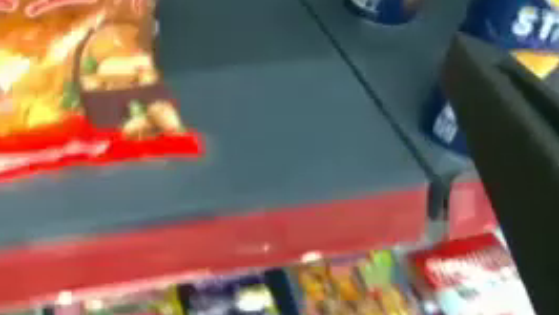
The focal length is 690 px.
Is the surface at (539, 286) farther from the camera than the surface at (99, 74), or is it the other way around? Reply in plain English. Answer: The surface at (99, 74) is farther.
Is the surface at (240, 106) farther from the camera than the surface at (78, 261), or is it the other way around? Reply in plain English. Answer: The surface at (240, 106) is farther.
Is the surface at (547, 257) farther from the camera than the surface at (362, 19), or is it the other way around? Reply in plain English. Answer: The surface at (362, 19) is farther.
